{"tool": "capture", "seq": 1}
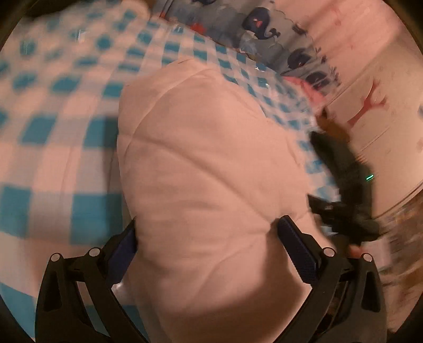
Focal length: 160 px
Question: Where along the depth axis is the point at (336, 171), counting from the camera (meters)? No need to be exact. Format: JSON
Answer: {"estimate_m": 0.59}

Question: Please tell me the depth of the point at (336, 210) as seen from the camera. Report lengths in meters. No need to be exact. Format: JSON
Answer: {"estimate_m": 0.14}

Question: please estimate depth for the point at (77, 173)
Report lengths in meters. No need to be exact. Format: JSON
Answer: {"estimate_m": 0.12}

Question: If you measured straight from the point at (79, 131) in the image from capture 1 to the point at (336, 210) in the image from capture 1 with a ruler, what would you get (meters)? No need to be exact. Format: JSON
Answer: {"estimate_m": 0.31}

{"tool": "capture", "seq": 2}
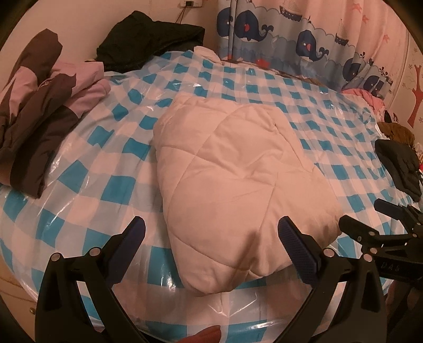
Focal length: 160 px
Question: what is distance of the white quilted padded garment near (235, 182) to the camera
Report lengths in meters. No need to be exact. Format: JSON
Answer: {"estimate_m": 0.17}

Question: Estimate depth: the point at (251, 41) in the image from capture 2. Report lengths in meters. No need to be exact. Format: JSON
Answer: {"estimate_m": 0.78}

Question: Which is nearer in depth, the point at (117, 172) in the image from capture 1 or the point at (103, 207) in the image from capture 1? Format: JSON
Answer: {"estimate": "point at (103, 207) in the image from capture 1"}

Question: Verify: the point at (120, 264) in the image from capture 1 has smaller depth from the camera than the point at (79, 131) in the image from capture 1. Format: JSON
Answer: {"estimate": true}

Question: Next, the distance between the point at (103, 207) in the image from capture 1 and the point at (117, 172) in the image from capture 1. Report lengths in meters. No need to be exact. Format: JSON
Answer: {"estimate_m": 0.04}

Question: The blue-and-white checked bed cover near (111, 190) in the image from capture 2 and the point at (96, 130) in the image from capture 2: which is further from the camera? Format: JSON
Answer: {"estimate": "point at (96, 130) in the image from capture 2"}

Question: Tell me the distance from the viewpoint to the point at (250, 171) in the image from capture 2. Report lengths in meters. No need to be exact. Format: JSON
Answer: {"estimate_m": 0.19}

